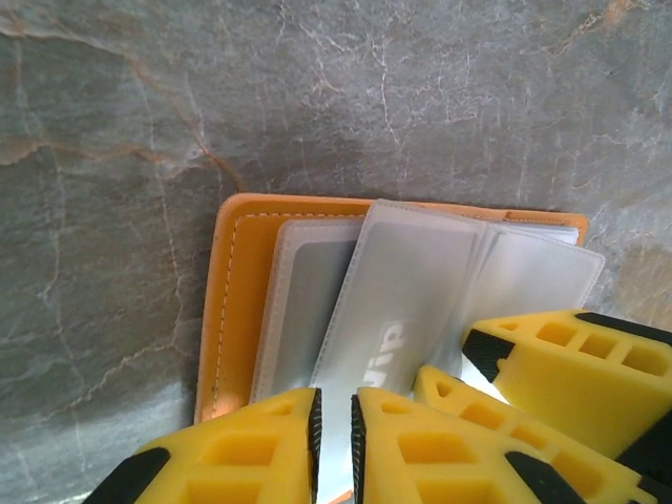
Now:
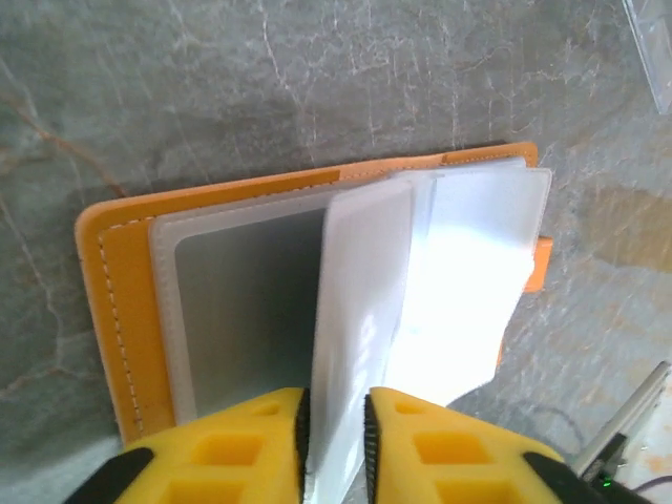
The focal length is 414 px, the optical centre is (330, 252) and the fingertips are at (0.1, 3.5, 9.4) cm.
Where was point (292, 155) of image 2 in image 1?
[384, 189]
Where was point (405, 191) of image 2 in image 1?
[470, 234]
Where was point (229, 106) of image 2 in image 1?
[343, 141]
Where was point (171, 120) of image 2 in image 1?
[298, 148]
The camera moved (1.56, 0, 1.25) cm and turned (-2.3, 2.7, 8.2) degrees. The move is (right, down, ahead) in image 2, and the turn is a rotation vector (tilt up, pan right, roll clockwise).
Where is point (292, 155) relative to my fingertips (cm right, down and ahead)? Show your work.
In image 1: (384, 189)
Lens distortion: small
With the camera's turn undone = (384, 189) rotated by (2.3, -2.7, -8.2) degrees = (354, 167)
Disparity in x = 354 - 292 = 62 px
Pixels from centre = 354 - 330 = 24 px
Depth = (focal length × move right - pixels from centre × move ahead) / disparity = (414 × 1.56 - 24 × 1.25) / 62 = (645.84 - 30) / 62 = 615.84 / 62 = 9.9 cm
Right of the camera = (x - centre x) × depth / focal length = (292 - 330) × 9.9 / 414 = -0.9 cm
Down from the camera = (y - centre y) × depth / focal length = (155 - 252) × 9.9 / 414 = -2.3 cm
Offset = (right, down, depth) - fingertips = (-0.9, -2.3, 9.9) - (0.1, 3.5, 9.4) = (-1.0, -5.8, 0.5) cm
Between the fingers? no
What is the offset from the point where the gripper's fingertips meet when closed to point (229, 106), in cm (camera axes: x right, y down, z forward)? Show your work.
In image 1: (343, 141)
Lens distortion: small
With the camera's turn undone = (343, 141) rotated by (2.3, -2.7, -8.2) degrees = (306, 124)
Disparity in x = 306 - 229 = 77 px
Pixels from centre = 306 - 330 = -24 px
Depth = (focal length × move right - pixels from centre × move ahead) / disparity = (414 × 1.56 - (-24) × 1.25) / 77 = (645.84 - (-30)) / 77 = 675.84 / 77 = 8.8 cm
Right of the camera = (x - centre x) × depth / focal length = (229 - 330) × 8.8 / 414 = -2.1 cm
Down from the camera = (y - centre y) × depth / focal length = (106 - 252) × 8.8 / 414 = -3.1 cm
Offset = (right, down, depth) - fingertips = (-2.1, -3.1, 8.8) - (0.1, 3.5, 9.4) = (-2.2, -6.6, -0.6) cm
Between the fingers? no
